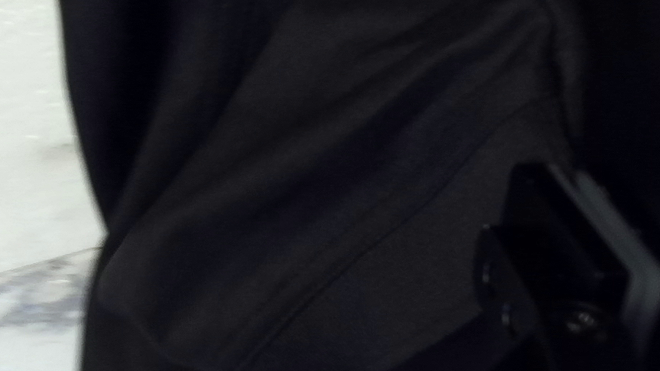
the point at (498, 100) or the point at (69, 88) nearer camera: the point at (498, 100)
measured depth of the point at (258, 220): 22.7 cm
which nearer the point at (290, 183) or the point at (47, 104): the point at (290, 183)
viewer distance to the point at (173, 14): 22.9 cm
